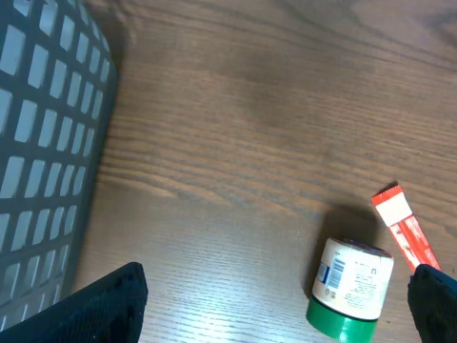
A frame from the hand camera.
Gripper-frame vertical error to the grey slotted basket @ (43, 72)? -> 4.2 cm up
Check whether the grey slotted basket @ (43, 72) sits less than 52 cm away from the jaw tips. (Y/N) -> Y
